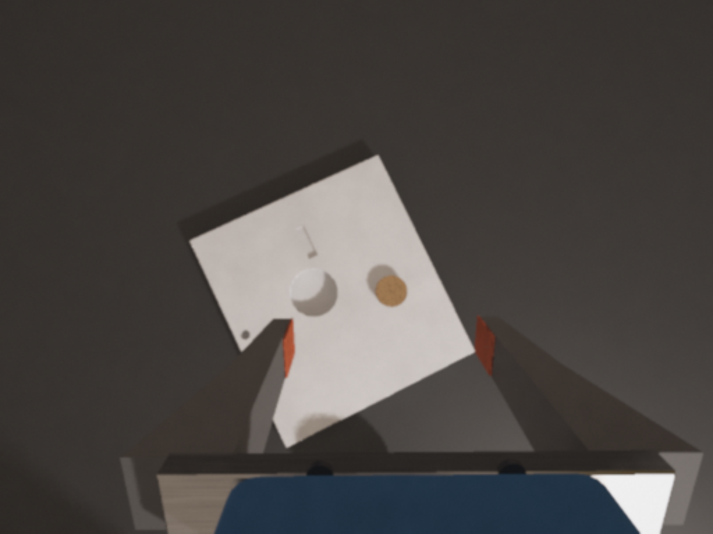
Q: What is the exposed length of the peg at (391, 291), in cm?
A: 0.7 cm
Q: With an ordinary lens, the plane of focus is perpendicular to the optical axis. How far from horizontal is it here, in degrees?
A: 5 deg
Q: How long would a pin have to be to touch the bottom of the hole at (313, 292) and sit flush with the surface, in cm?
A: 1.1 cm
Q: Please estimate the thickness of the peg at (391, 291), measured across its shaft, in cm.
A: 2.8 cm
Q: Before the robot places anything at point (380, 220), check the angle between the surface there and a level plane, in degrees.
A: 0 deg
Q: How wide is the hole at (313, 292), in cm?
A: 4.4 cm
